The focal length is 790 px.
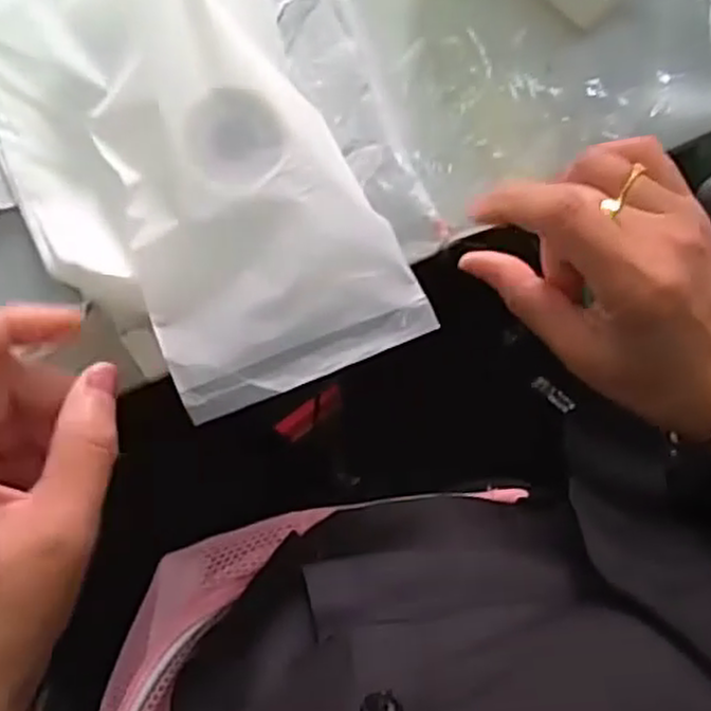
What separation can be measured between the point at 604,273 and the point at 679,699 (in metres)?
0.164

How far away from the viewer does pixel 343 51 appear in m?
0.369

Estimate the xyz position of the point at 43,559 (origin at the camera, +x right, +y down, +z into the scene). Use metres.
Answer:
(-0.106, 0.070, 0.279)

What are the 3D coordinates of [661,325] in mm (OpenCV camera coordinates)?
(122, -12, 307)

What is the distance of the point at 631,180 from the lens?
320 millimetres

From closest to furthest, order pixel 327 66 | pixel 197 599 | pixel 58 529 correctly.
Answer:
pixel 58 529 < pixel 327 66 < pixel 197 599

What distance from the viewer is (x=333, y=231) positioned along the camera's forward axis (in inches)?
13.01

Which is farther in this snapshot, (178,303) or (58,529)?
(178,303)

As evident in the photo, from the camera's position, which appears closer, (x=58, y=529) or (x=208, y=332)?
(x=58, y=529)

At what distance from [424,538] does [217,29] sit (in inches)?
9.29

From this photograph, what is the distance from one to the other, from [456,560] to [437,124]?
202mm

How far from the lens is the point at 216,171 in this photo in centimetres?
32.6

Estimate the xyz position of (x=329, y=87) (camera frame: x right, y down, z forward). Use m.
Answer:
(-0.011, -0.122, 0.366)

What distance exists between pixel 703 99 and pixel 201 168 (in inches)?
9.91

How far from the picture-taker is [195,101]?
328 millimetres

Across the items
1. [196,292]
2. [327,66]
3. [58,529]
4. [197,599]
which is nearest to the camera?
[58,529]

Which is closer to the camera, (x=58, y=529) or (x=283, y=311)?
(x=58, y=529)

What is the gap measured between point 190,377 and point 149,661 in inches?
6.58

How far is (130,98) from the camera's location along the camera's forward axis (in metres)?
0.331

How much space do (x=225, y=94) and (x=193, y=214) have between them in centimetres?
5.2

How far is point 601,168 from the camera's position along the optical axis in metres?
0.323

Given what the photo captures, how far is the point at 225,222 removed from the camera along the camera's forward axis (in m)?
0.324

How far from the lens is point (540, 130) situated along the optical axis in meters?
0.380
